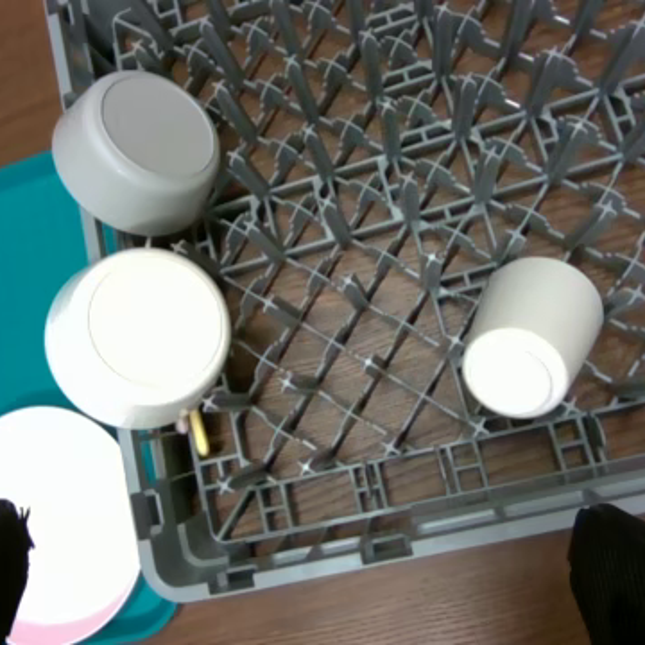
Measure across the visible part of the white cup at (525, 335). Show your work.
Actual size ≈ 6.2 cm
Endpoints: (477, 311), (581, 363)
Apparent size = √((581 - 477)² + (363 - 311)²) = 116 px
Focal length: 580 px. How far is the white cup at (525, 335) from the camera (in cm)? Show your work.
Depth = focal length · actual size / apparent size = 580 · 6.2 / 116 = 31.0 cm
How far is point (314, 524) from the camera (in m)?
0.419
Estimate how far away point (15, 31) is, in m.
0.561
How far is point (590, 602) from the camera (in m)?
0.089
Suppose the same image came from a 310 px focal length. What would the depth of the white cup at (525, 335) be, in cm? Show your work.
Depth = focal length · actual size / apparent size = 310 · 6.2 / 116 = 16.6 cm
